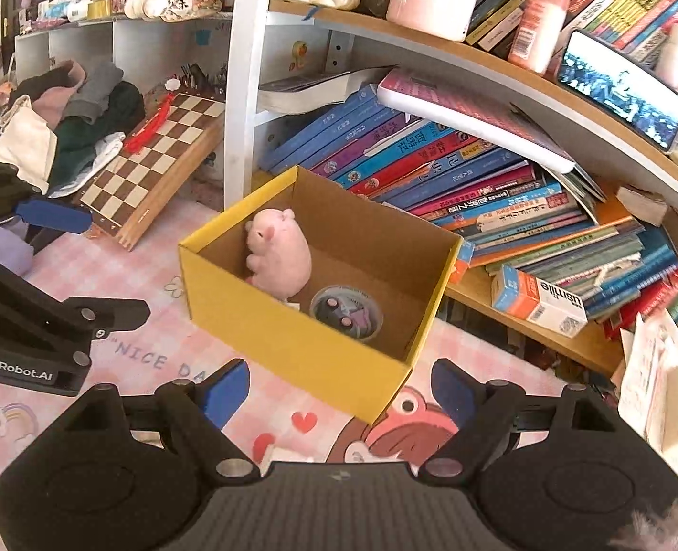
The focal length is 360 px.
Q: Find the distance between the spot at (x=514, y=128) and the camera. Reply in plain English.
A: The depth of the spot at (x=514, y=128) is 32.5 cm.
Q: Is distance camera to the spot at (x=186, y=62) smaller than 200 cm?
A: Yes.
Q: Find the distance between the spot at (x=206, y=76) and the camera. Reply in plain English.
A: Along the camera's viewing axis, the spot at (x=206, y=76) is 63.9 cm out.
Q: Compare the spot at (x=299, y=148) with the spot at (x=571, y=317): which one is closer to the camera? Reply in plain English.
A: Of the spot at (x=299, y=148) and the spot at (x=571, y=317), the one in front from the camera's view is the spot at (x=571, y=317).
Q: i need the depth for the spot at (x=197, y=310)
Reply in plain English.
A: From the viewpoint of this photo, the spot at (x=197, y=310) is 37.0 cm away.
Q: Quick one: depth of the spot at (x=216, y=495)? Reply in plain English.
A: In this image, the depth of the spot at (x=216, y=495) is roughly 4.7 cm.
